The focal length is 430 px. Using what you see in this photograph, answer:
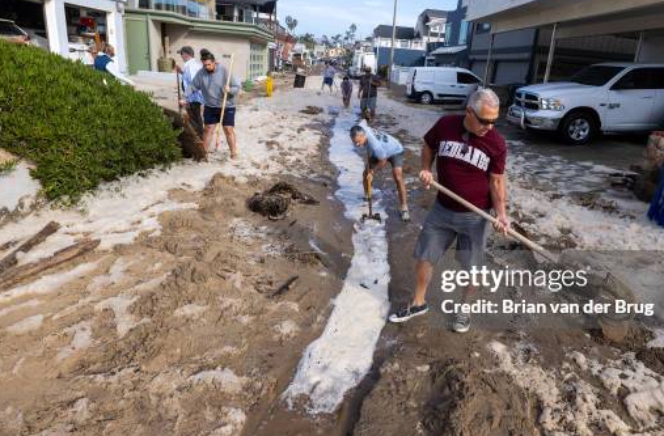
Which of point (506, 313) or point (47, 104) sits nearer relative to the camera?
point (506, 313)

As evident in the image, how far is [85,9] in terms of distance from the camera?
14221 mm

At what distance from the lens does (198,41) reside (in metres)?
21.7

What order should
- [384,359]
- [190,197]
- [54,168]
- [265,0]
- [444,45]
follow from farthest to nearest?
[444,45]
[265,0]
[190,197]
[54,168]
[384,359]

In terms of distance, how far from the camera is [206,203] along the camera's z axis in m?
5.62

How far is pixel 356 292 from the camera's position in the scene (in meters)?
4.05

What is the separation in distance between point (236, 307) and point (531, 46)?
18713 mm

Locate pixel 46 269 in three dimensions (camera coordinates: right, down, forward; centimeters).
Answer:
(-248, 44, 391)

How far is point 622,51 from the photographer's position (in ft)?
63.8

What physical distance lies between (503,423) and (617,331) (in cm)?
150

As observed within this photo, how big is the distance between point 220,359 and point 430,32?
60.6 m

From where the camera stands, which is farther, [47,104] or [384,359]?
[47,104]

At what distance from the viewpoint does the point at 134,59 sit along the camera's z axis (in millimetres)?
18896

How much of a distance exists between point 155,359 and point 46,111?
343 cm

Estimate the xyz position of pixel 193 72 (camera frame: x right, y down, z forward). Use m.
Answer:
(-2.73, -2.87, 8.55)

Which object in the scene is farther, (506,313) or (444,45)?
(444,45)

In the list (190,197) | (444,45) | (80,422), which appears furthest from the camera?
(444,45)

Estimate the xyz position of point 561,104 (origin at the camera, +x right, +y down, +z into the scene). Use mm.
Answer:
(5270, -2621, 9571)

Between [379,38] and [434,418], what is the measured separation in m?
76.1

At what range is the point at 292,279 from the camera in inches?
162

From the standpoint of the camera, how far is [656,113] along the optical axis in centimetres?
973

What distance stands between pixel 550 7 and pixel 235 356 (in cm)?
1390

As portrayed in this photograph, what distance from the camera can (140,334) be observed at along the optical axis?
3249 millimetres
